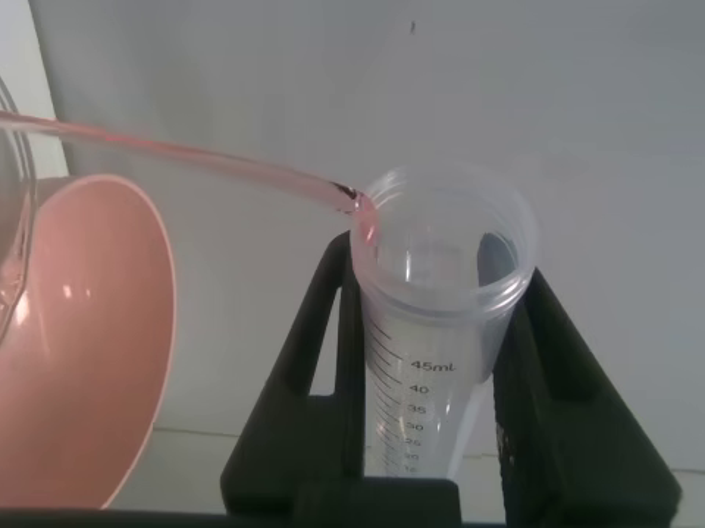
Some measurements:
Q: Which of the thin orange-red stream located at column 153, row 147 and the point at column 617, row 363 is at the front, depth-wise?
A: It looks like the thin orange-red stream located at column 153, row 147 is nearer.
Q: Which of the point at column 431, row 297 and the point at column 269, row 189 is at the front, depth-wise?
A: It looks like the point at column 431, row 297 is nearer.
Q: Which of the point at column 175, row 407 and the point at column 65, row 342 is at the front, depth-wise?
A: It looks like the point at column 65, row 342 is nearer.
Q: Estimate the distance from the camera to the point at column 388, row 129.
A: Roughly 26.7cm from the viewpoint.
